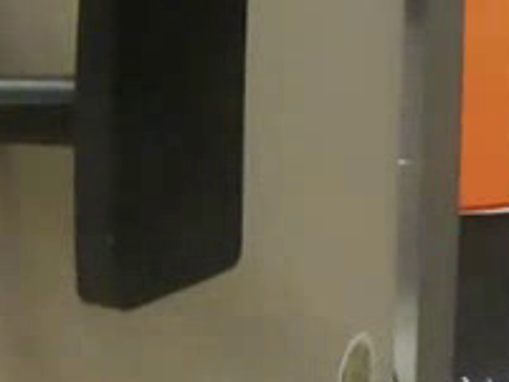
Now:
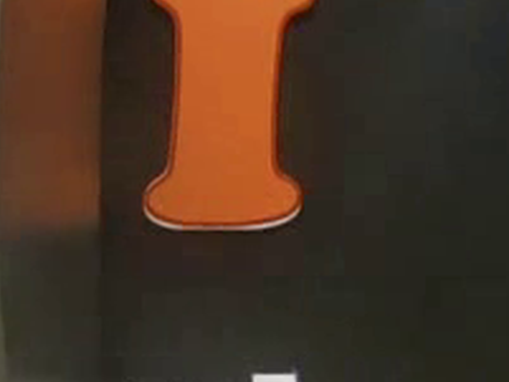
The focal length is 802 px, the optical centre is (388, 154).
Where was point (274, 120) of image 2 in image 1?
out of view
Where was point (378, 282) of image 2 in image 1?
out of view
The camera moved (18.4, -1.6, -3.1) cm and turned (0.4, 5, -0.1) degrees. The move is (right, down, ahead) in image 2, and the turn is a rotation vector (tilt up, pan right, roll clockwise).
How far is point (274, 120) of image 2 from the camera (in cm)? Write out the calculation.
Match in image 1: out of view, so can't triangulate
Depth by eye ≈ 82.9 cm
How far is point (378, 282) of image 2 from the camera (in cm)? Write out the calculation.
Match in image 1: out of view, so can't triangulate
Depth by eye ≈ 86.7 cm
